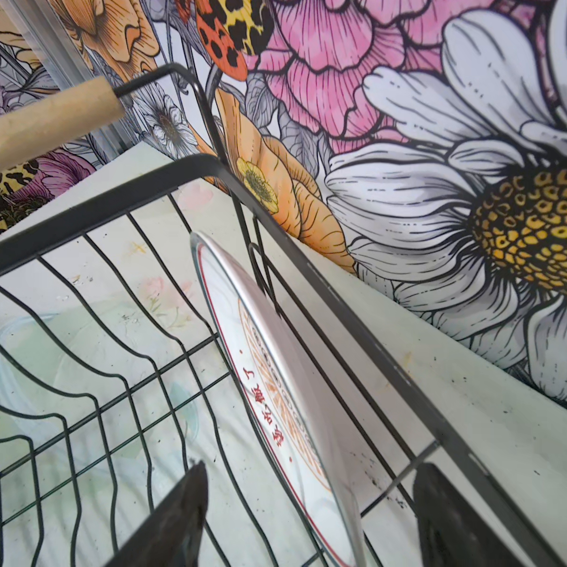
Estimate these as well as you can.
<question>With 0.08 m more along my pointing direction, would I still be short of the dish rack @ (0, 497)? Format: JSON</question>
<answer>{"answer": true}</answer>
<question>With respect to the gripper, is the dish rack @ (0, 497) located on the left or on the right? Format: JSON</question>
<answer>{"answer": "left"}</answer>
